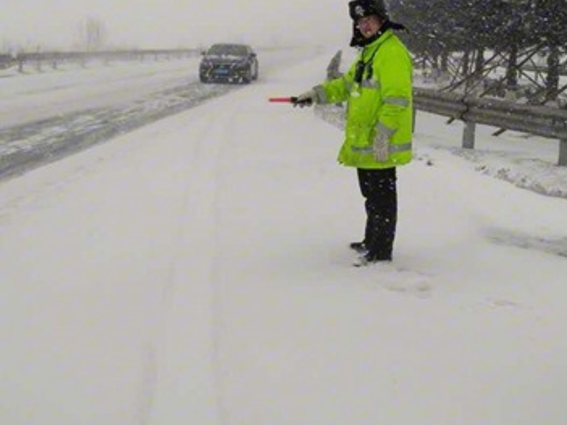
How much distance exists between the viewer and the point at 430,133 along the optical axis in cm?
1628

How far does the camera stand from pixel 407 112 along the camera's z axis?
446 centimetres

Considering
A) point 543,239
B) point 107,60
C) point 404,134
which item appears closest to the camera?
point 404,134

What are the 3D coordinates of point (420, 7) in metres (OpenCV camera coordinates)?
(6.88, -10.24, 31.32)

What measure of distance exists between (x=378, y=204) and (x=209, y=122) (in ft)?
31.4

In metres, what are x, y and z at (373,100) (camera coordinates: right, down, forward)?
(0.66, -0.81, 4.55)

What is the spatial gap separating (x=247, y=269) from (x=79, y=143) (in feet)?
21.0

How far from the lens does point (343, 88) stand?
5.09 metres

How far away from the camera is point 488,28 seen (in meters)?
19.4

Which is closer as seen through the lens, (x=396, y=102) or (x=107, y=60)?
(x=396, y=102)

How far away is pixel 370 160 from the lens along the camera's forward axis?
4652 mm

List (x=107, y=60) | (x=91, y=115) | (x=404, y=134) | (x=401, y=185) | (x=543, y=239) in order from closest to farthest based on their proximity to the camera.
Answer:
(x=404, y=134) → (x=543, y=239) → (x=401, y=185) → (x=91, y=115) → (x=107, y=60)

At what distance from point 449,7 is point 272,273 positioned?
21.7 metres

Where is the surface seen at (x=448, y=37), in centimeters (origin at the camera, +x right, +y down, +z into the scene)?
(643, -679, 2432)

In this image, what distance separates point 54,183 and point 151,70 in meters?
27.7

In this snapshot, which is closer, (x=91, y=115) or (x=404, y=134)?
(x=404, y=134)

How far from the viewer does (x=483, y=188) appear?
799 cm

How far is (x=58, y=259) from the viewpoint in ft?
16.2

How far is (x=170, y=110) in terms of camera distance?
15.8 metres

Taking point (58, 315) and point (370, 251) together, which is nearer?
point (58, 315)

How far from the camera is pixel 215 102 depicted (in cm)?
1842

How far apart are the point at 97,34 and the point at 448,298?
67167 millimetres

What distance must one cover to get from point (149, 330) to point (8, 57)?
2530 cm
